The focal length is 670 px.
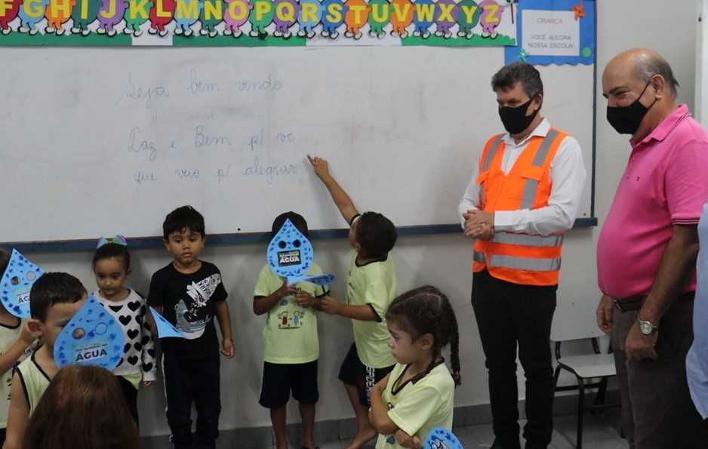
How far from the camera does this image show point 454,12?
3.12 m

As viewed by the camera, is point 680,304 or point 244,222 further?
point 244,222

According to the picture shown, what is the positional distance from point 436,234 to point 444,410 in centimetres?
143

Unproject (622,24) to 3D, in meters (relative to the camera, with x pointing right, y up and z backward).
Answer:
(1.34, 1.00, -3.36)

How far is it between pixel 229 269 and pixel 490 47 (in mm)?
1605

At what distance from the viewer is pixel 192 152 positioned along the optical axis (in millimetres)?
2965

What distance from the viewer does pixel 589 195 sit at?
3.39 m

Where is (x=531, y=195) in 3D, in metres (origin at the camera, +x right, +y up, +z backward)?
(0.69, 0.11, -2.63)

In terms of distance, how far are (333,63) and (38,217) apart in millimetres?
1444

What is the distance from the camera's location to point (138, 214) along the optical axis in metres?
2.94

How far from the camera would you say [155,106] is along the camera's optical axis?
2.92 metres

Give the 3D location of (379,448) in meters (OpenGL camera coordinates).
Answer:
(0.08, -0.67, -2.01)

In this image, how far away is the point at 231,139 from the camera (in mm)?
2990

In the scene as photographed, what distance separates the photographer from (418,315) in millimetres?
1962

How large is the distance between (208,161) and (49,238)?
2.47 ft

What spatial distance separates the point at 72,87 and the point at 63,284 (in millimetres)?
1188

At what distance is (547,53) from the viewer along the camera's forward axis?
3.25 m

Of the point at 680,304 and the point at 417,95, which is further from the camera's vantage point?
the point at 417,95

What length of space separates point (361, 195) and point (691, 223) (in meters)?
1.59

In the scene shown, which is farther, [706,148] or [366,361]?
[366,361]

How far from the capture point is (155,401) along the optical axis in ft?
10.0
